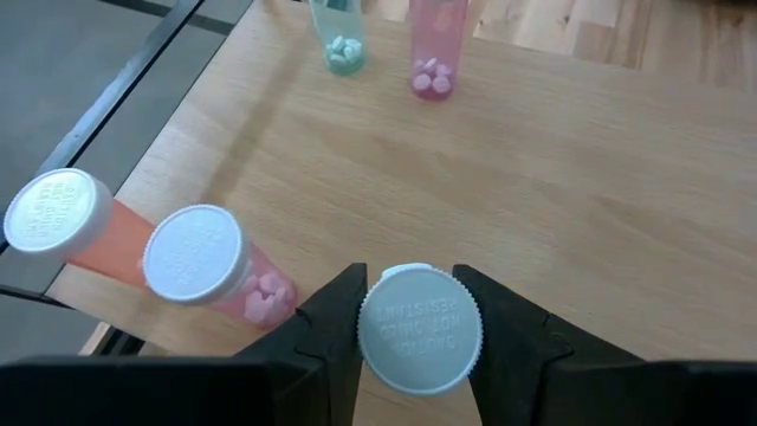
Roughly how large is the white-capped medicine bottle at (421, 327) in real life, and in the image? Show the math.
True size ≈ 2.6 cm
Edges: (391, 388), (448, 273)
Size in pixels = √((448 - 391)² + (388 - 273)²) = 128 px
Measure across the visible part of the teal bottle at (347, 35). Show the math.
True size ≈ 2.2 cm
Edges: (320, 38), (363, 34)
Size in pixels = √((363 - 320)² + (38 - 34)²) = 43 px
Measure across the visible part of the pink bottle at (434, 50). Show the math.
True size ≈ 2.2 cm
Edges: (411, 50), (460, 50)
Size in pixels = 460 - 411 = 49 px
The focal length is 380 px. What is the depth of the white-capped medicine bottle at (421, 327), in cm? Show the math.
Depth = focal length · true size / size in pixels = 380 · 2.6 / 128 = 7.7 cm
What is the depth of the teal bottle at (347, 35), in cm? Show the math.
Depth = focal length · true size / size in pixels = 380 · 2.2 / 43 = 19.4 cm
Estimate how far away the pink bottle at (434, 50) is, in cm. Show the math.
Depth = focal length · true size / size in pixels = 380 · 2.2 / 49 = 17.1 cm
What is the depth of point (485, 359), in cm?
8.1
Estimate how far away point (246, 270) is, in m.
0.10
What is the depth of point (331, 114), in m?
0.19
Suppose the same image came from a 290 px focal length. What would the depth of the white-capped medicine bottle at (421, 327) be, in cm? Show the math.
Depth = focal length · true size / size in pixels = 290 · 2.6 / 128 = 5.9 cm
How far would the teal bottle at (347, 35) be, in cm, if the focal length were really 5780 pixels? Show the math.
Depth = focal length · true size / size in pixels = 5780 · 2.2 / 43 = 295.7 cm
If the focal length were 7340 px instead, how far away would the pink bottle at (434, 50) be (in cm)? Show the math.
Depth = focal length · true size / size in pixels = 7340 · 2.2 / 49 = 329.6 cm
